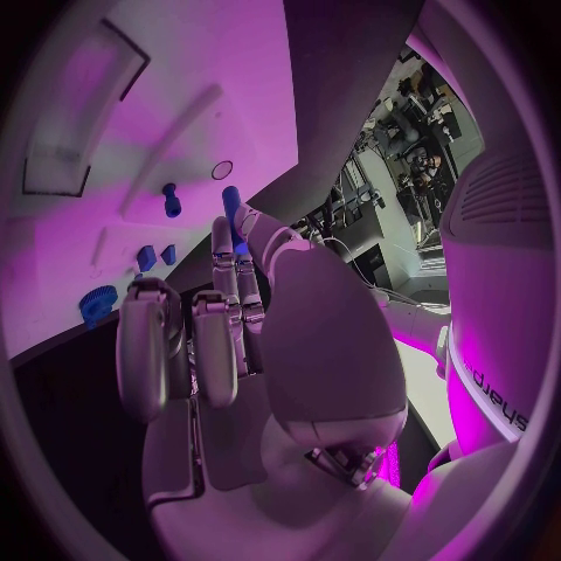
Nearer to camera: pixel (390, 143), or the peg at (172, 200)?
The peg at (172, 200) sits closer.

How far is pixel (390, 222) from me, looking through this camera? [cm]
It's 249.0cm away.

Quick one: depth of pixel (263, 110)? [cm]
The camera is 9.8cm from pixel (263, 110).

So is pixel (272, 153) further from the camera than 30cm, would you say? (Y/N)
N

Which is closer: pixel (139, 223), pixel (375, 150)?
Going with pixel (139, 223).

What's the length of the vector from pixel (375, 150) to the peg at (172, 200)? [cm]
Around 346.6cm, point to point.

